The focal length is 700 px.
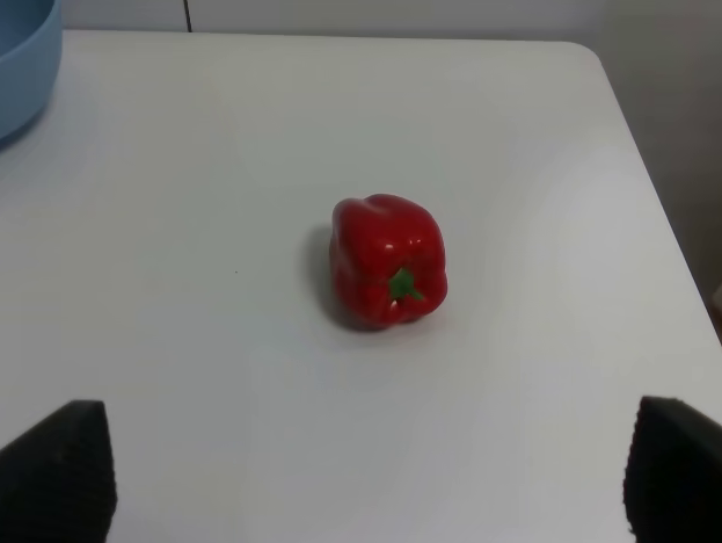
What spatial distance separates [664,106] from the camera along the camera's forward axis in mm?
779

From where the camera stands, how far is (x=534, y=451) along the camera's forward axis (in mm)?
400

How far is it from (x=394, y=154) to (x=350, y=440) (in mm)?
249

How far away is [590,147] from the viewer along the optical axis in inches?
22.77

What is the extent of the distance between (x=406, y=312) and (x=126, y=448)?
179mm

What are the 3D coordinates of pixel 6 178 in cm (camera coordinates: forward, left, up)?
(50.9, 25.7, 6.7)

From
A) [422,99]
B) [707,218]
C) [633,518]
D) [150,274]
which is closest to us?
[633,518]

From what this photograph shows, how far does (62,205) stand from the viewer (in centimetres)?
49.5

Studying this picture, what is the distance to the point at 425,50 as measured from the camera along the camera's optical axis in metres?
0.650

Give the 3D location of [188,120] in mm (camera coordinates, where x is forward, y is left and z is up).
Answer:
(564, 139, 122)

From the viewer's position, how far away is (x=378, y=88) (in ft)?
1.997

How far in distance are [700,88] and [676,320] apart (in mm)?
406

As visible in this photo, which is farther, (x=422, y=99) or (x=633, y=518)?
(x=422, y=99)

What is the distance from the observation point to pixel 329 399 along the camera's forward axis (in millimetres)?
412

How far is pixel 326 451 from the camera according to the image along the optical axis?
390mm

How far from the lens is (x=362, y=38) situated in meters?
0.658

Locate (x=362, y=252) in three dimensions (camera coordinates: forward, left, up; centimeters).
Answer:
(41.3, -0.1, 1.1)

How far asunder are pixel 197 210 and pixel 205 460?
7.53 inches

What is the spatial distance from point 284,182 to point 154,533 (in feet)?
0.873

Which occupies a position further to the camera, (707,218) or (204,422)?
(707,218)

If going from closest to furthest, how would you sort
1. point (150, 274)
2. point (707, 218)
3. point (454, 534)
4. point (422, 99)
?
point (454, 534)
point (150, 274)
point (422, 99)
point (707, 218)

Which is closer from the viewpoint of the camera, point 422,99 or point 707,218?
point 422,99

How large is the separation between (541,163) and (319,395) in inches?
10.88
